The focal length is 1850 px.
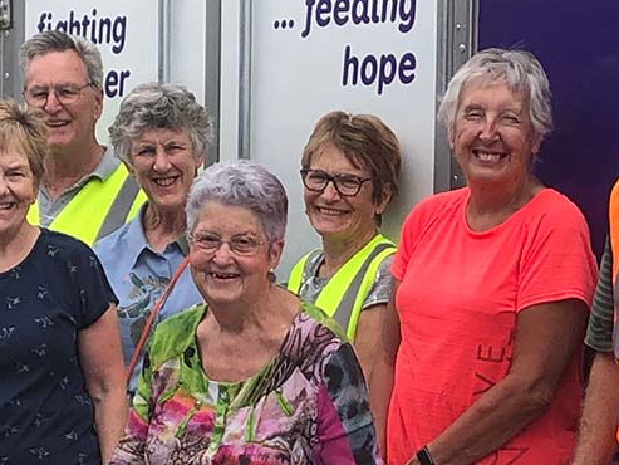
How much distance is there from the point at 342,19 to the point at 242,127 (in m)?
0.43

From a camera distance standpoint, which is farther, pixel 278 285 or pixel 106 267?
pixel 106 267

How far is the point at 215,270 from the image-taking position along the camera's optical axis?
3.51 meters

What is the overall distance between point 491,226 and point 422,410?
41 cm

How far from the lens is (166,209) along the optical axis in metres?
4.50

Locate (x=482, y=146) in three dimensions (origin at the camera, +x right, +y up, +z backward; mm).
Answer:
(353, 175, -3785)

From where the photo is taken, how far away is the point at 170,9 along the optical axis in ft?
16.0

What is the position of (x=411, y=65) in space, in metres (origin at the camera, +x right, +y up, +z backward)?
(0.23, 0.38, -4.26)

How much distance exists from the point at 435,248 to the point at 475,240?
0.10m

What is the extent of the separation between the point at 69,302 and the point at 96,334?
0.10 meters

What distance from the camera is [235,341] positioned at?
360 centimetres

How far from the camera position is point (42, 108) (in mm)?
4671

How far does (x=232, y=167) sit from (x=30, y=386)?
2.43ft

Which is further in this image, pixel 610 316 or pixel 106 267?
pixel 106 267

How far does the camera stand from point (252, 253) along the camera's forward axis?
3.52m

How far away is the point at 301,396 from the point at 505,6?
1.04m

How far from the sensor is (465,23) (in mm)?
4109

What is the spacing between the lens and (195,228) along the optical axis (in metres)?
3.57

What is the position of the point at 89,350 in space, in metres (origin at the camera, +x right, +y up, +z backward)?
(-0.49, -0.26, -4.06)

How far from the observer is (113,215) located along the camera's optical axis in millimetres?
4694
